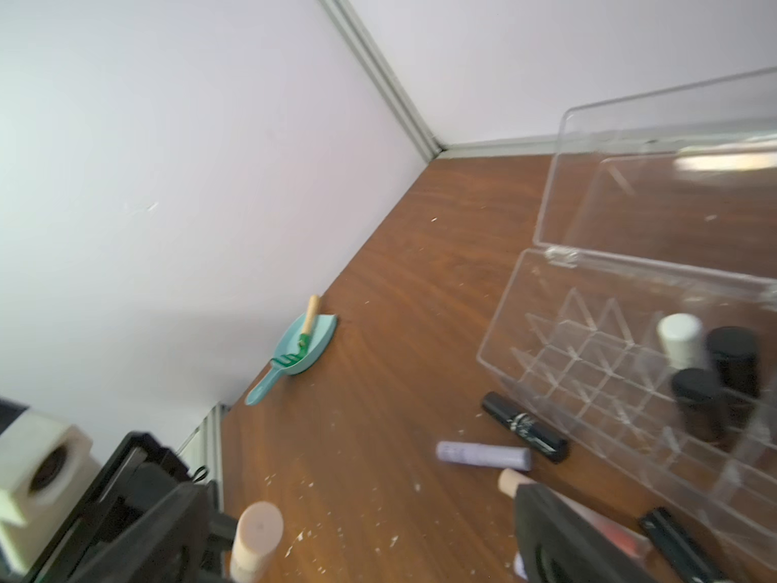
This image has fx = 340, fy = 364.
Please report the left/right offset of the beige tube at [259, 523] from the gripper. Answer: About 3.7 centimetres left.
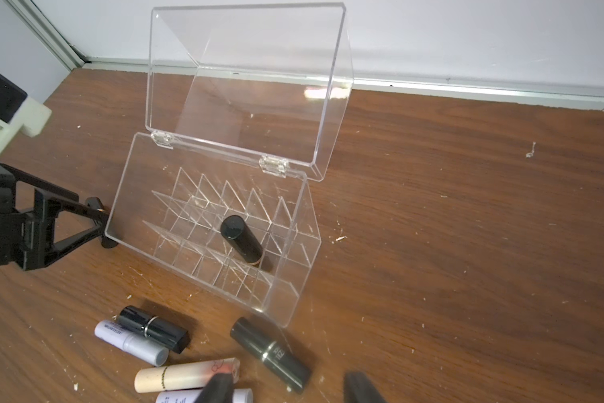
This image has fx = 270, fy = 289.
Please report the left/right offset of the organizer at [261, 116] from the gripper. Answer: About 2.2 centimetres left.
